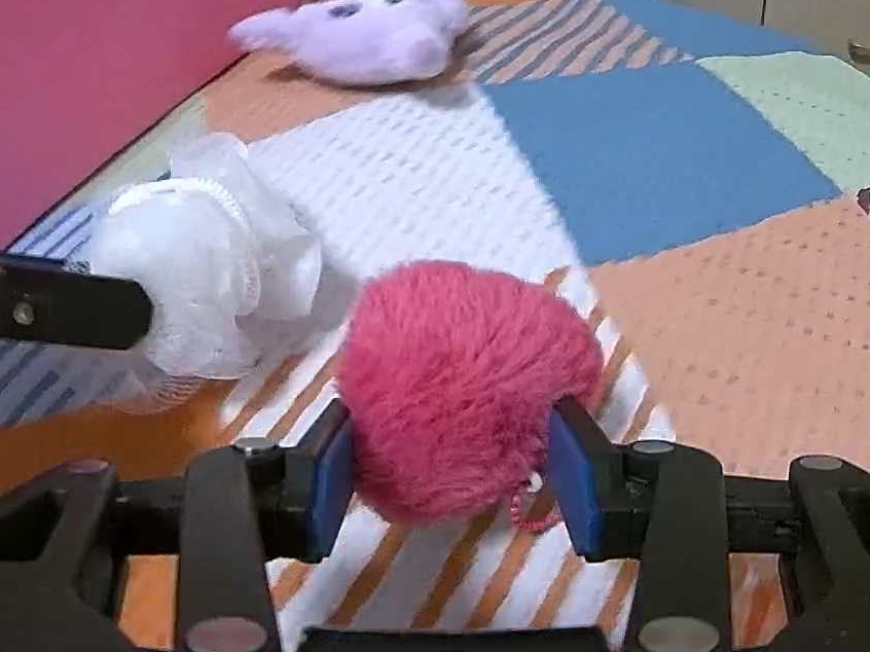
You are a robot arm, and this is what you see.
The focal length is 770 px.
Q: Check whether the fluffy pink pom-pom measures more than 34 millimetres from side to side. Format: JSON
A: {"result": true}
Q: I want to know how far the fluffy pink pom-pom is from the camera. Use mm. Format: JSON
A: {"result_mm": 139}
